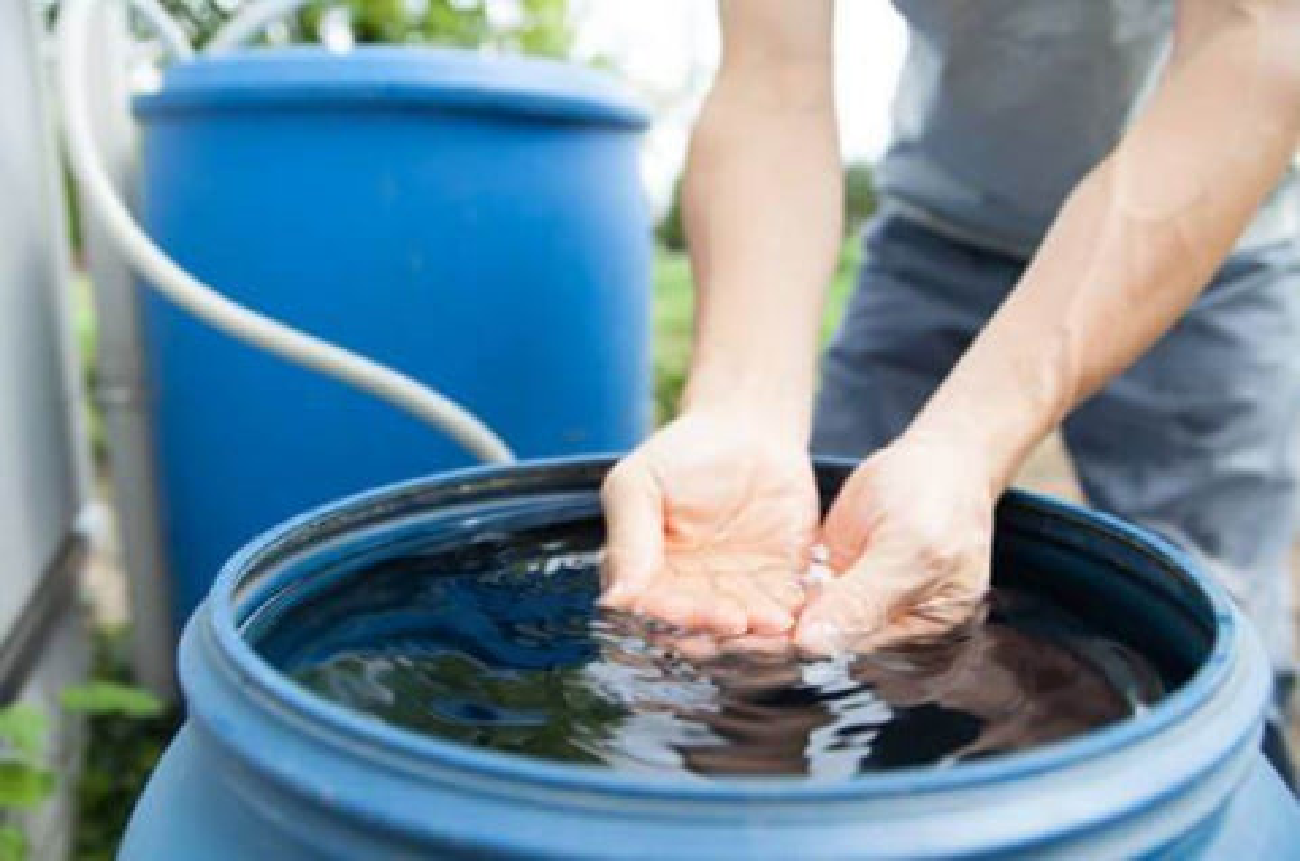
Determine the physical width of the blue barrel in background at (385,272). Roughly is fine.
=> 57cm
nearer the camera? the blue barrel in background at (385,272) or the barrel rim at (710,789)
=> the barrel rim
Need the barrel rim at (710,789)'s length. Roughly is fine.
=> 53cm
